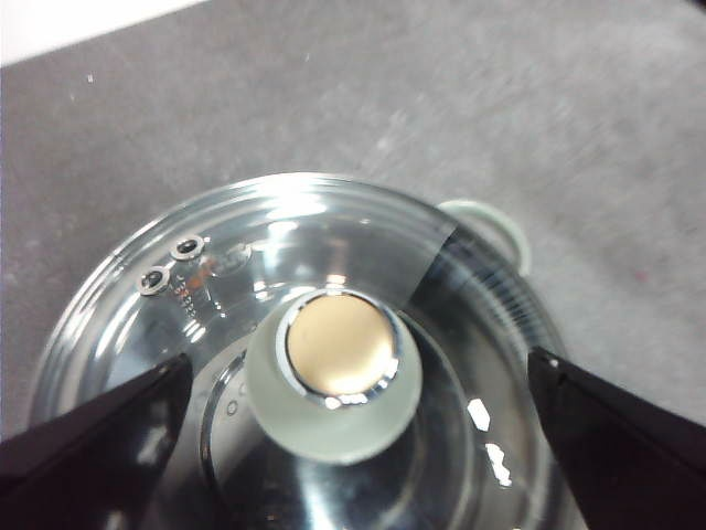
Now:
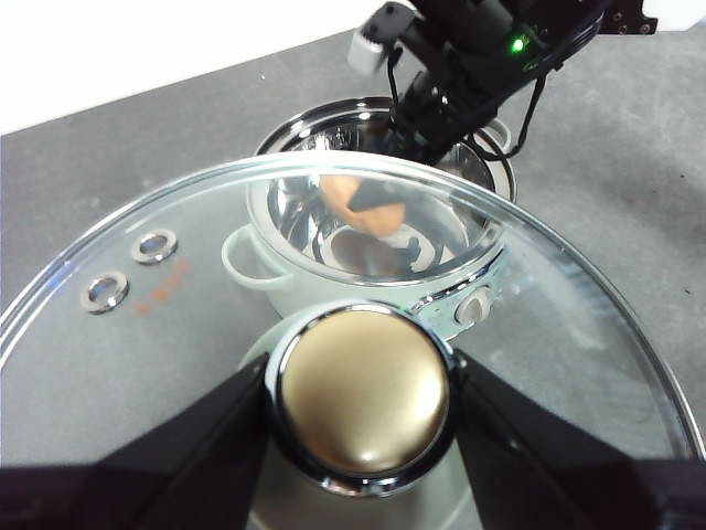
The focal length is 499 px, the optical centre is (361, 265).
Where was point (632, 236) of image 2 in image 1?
[647, 337]
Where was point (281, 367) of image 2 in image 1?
moved
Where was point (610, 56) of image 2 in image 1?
[574, 46]
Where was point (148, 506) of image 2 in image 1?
on the gripper
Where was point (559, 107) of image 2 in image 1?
[525, 127]
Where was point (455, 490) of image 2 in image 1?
moved
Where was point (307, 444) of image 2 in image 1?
moved
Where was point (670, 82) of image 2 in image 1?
[648, 84]
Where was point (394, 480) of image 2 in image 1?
moved
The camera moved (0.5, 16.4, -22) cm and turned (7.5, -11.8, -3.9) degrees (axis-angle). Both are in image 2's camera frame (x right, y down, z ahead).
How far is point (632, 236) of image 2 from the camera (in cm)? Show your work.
In image 1: (647, 337)
Lens distortion: small
Corrected for the turn = (647, 337) rotated by (-7.5, 11.8, 3.9) degrees = (809, 451)
Disparity in y = 451 - 236 = 215 px
Pixels from centre = 451 - 265 = 186 px
Depth = (focal length * move down - pixels from centre * move ahead) / disparity = (499 * 16.4 - 186 * (-22)) / 215 = (8183.6 - (-4092)) / 215 = 12275.6 / 215 = 57.1 cm
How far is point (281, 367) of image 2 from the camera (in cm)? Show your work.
In image 1: it moved, so can't triangulate
Depth: about 11.2 cm
